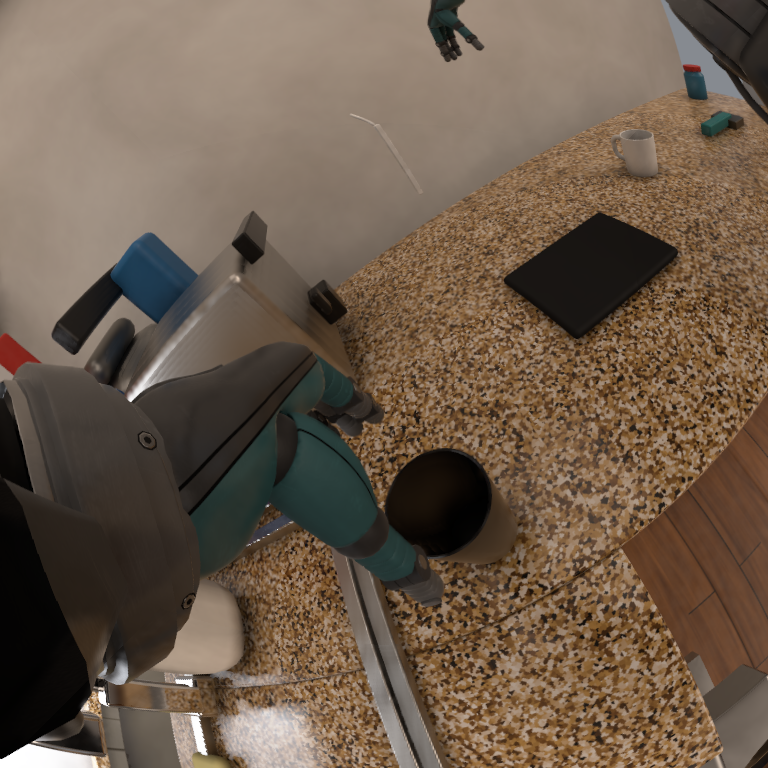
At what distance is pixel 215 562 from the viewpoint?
0.056 metres

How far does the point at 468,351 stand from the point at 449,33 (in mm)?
662

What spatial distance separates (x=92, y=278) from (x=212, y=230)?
0.428 metres

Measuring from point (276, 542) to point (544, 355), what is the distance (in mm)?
425

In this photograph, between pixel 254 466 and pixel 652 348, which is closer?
pixel 254 466

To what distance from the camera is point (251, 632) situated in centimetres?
34.0

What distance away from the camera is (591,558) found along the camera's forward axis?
0.215m

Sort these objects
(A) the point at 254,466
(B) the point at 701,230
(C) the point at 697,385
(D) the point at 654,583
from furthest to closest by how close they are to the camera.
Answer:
(D) the point at 654,583 → (B) the point at 701,230 → (C) the point at 697,385 → (A) the point at 254,466

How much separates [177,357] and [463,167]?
94.0 centimetres

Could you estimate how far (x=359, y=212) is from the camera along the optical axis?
0.866 m

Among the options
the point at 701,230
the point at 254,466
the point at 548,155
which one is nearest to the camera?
the point at 254,466

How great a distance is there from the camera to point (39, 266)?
580 millimetres

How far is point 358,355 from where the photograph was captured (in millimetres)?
542

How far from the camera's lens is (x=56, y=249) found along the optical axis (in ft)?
1.916

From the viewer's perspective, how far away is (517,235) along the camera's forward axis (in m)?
0.496

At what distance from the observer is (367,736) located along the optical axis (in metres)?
0.198

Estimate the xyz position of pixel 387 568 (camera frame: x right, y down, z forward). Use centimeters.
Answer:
(0.1, 6.9, 11.2)

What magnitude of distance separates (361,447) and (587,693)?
0.379 m

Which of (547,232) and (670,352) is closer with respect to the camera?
(670,352)

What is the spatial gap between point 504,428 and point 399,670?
0.267 meters

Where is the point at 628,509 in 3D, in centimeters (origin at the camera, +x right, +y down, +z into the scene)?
(21.1, 10.8, 21.8)

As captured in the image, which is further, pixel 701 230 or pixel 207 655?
pixel 701 230

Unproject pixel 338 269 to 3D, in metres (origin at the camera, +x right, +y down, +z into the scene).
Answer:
(-0.139, -0.349, 0.963)
